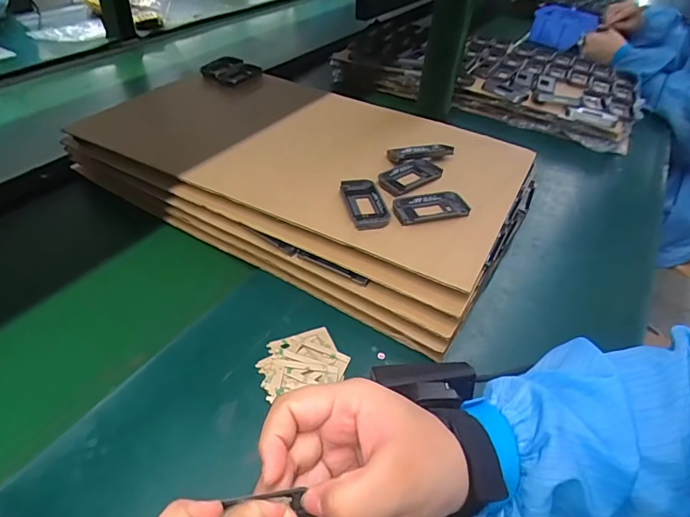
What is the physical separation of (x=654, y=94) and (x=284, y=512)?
0.903 m

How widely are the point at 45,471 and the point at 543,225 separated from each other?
55.3 cm

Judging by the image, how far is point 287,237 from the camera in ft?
1.450

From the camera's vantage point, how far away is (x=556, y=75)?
792mm

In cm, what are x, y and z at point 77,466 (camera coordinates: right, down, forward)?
(-18.2, 14.2, 31.0)

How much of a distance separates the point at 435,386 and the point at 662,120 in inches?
29.58

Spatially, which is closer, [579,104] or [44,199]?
[44,199]

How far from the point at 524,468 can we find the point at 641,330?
333 millimetres

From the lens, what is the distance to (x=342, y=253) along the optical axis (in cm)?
42.5

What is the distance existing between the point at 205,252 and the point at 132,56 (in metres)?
0.682

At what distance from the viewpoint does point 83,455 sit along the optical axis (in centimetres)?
31.7

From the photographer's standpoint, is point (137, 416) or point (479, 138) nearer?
point (137, 416)

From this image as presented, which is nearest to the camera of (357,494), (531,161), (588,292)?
(357,494)

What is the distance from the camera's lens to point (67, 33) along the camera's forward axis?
1.008 m

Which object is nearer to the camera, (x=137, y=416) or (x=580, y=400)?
(x=580, y=400)

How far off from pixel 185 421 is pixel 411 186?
12.45 inches

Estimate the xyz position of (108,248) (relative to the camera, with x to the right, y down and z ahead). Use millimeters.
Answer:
(-343, -14, 659)

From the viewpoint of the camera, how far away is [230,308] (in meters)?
0.420

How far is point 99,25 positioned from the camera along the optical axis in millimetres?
1021

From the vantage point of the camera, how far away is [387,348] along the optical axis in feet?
1.337

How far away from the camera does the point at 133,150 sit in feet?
2.055

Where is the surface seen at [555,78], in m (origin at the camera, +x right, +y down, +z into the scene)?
(0.361, -0.310, 0.782)

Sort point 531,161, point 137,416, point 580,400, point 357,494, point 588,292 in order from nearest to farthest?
1. point 357,494
2. point 580,400
3. point 137,416
4. point 588,292
5. point 531,161
